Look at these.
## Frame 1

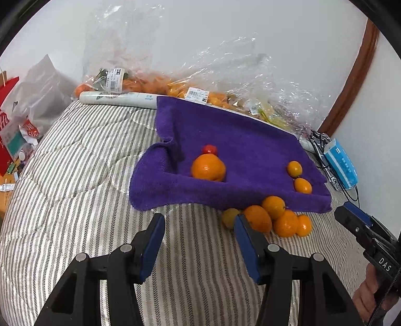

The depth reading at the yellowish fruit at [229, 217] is 17.9 cm.
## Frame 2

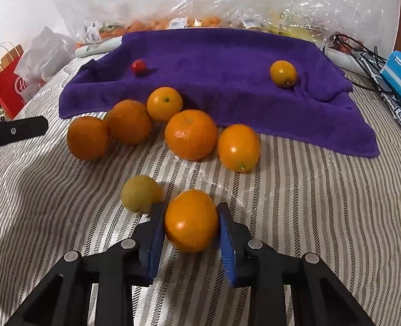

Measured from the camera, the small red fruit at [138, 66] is 23.1 cm away.
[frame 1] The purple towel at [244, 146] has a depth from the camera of 31.7 cm.
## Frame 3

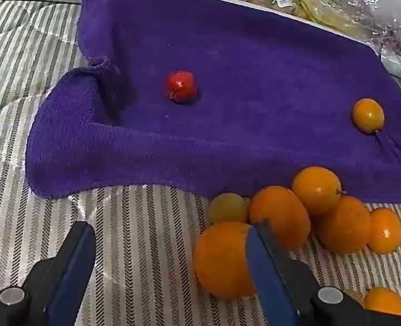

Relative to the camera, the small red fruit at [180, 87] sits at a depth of 25.1 cm.
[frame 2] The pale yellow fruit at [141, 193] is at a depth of 11.9 cm.
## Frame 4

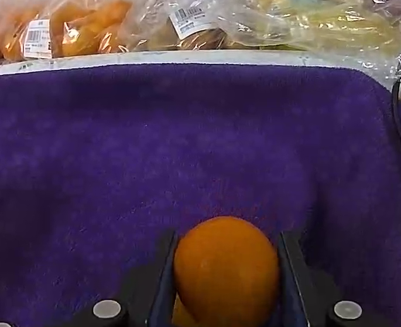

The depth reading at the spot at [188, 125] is 21.6 cm.
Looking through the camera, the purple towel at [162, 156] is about 20.7 cm away.
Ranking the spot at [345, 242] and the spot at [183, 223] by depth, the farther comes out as the spot at [183, 223].
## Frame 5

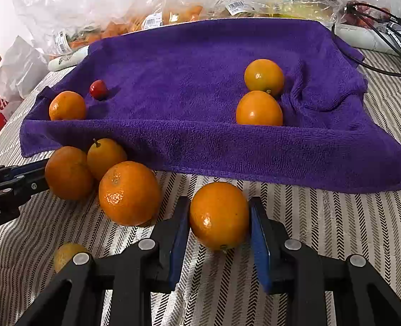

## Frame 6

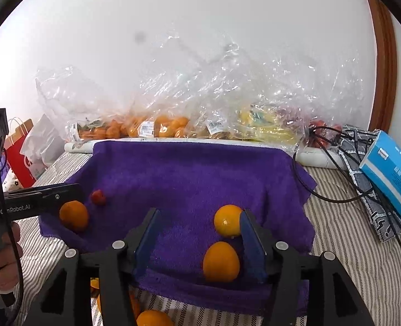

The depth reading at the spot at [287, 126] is 23.5 cm.
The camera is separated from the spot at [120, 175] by 27.7 cm.
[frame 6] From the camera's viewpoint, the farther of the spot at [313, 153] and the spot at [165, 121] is the spot at [165, 121].
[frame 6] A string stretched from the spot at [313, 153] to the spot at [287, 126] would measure 6.8 cm.
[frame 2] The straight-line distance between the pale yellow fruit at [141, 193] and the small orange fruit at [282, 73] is 19.2 cm.
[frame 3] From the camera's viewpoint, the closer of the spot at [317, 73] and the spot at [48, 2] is the spot at [48, 2].
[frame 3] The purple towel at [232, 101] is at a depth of 28.7 cm.
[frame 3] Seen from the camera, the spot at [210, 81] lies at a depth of 29.5 cm.
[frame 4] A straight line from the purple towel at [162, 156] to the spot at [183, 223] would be 4.9 cm long.
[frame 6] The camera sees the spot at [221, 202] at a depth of 20.9 cm.
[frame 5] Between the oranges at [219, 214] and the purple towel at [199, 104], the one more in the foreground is the oranges.
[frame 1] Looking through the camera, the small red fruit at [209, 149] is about 24.3 cm away.
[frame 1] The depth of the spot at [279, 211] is 18.4 cm.
